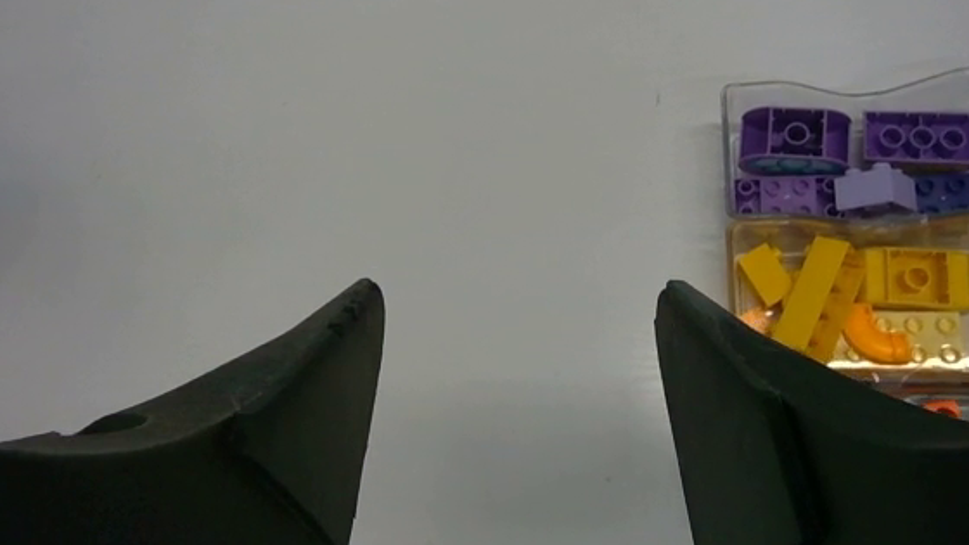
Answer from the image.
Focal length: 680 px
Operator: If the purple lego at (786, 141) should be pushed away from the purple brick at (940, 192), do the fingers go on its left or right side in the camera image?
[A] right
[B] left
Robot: A
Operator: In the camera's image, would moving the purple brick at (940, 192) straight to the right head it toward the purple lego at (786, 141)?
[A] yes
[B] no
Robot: B
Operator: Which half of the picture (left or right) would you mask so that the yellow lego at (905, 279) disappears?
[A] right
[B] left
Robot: A
